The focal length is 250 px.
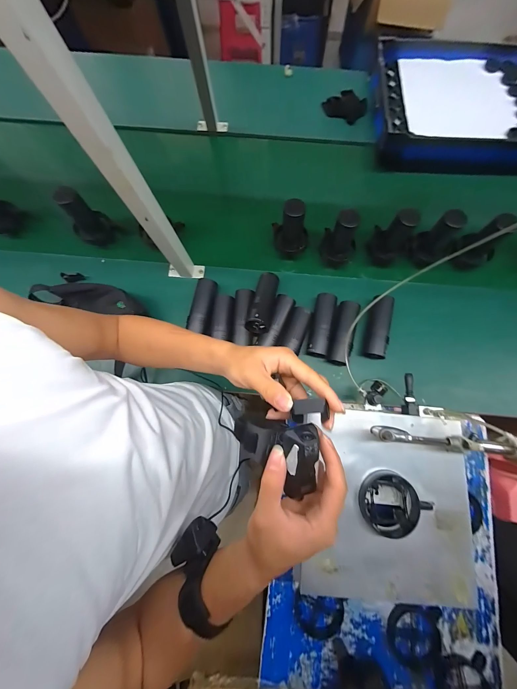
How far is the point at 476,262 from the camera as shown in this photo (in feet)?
2.17

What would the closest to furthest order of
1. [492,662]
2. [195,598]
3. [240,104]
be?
[195,598] < [492,662] < [240,104]

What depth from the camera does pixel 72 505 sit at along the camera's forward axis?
200 millimetres

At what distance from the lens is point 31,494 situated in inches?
7.16

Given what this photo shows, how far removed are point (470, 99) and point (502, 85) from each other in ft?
0.30

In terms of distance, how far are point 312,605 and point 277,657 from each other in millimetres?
123

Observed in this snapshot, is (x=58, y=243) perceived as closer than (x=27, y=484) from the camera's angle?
No

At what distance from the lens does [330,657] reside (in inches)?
22.06

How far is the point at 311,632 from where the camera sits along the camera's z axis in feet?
1.84

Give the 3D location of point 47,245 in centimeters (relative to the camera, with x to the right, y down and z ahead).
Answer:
(-64.7, -31.1, 79.1)

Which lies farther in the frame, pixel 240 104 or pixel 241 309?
pixel 240 104

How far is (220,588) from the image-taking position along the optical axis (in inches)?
10.41

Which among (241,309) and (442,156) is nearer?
(241,309)

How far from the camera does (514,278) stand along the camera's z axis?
2.407 feet

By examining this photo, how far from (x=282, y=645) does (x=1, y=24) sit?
1036 millimetres

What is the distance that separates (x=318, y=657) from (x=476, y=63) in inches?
73.55

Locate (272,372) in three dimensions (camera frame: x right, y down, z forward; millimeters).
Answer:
(17, 30, 280)

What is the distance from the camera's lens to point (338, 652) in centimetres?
55.9

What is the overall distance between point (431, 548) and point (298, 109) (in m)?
1.38

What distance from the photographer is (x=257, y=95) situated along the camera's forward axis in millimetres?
954

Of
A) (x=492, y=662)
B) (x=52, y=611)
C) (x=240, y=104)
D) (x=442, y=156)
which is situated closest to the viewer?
(x=52, y=611)

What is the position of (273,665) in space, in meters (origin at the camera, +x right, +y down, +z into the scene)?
(0.037, 0.676, 0.564)
